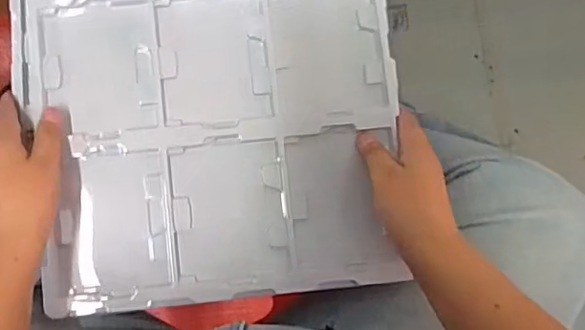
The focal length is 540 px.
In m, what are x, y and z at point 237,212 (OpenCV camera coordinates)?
(-0.049, 0.041, 0.473)

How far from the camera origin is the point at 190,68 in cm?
47.4

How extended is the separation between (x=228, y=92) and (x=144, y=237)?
5.80 inches

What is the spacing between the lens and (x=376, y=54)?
0.500 m

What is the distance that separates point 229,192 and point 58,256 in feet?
0.510

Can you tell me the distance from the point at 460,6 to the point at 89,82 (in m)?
0.889

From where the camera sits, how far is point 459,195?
1.904 feet

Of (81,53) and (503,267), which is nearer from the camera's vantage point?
(81,53)

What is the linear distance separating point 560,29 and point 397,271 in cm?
89.6

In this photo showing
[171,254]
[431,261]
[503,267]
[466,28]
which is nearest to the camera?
[431,261]

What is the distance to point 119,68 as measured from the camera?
1.519 feet

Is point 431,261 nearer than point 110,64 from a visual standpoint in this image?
Yes

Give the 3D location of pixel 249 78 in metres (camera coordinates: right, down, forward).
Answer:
(-0.039, -0.078, 0.484)

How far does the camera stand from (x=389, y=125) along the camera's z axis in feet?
1.627

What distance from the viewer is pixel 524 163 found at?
60.6 centimetres

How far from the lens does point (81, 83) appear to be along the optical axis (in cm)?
45.5

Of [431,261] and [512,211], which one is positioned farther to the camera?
[512,211]

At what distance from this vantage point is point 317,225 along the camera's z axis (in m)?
0.483

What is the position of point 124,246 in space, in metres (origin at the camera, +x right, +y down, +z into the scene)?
(-0.143, 0.069, 0.450)

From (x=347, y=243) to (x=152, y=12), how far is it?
10.41 inches

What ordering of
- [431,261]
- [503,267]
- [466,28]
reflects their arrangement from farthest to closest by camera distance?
1. [466,28]
2. [503,267]
3. [431,261]

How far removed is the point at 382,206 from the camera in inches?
17.28

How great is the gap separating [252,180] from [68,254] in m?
0.171
